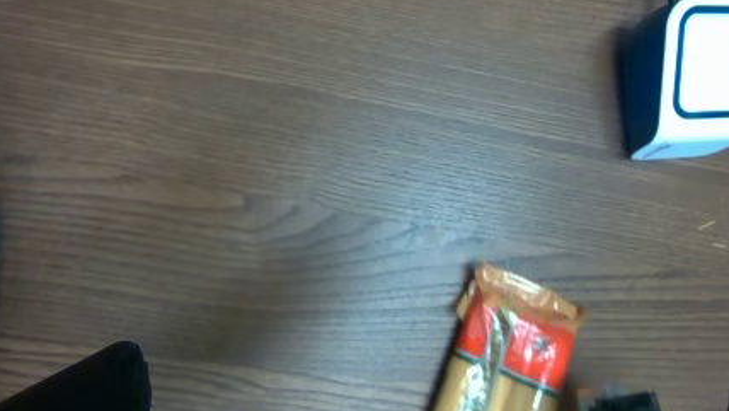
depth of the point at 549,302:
16.5 inches
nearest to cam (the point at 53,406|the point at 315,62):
The point at 53,406
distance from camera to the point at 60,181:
16.6 inches
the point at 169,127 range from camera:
17.0 inches
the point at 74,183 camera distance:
16.6 inches
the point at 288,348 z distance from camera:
16.7 inches
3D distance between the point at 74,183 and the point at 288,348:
7.7 inches
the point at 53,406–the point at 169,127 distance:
14.8 inches
